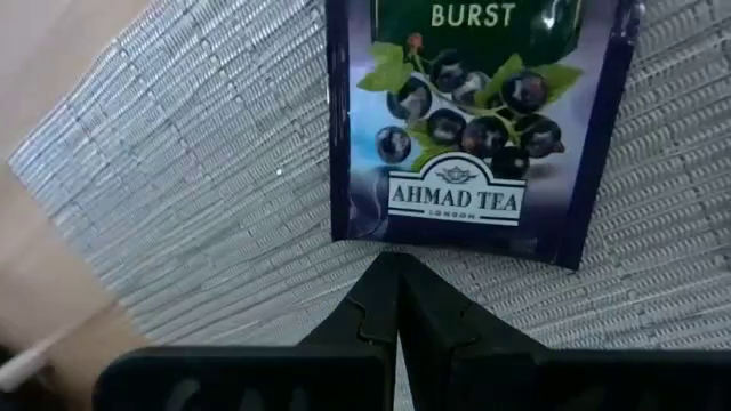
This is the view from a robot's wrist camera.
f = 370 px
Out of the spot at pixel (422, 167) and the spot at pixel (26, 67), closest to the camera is the spot at pixel (422, 167).
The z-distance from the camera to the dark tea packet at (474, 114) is 82 mm.
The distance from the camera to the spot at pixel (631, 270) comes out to 95 mm.
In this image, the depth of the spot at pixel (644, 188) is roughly 87 mm.
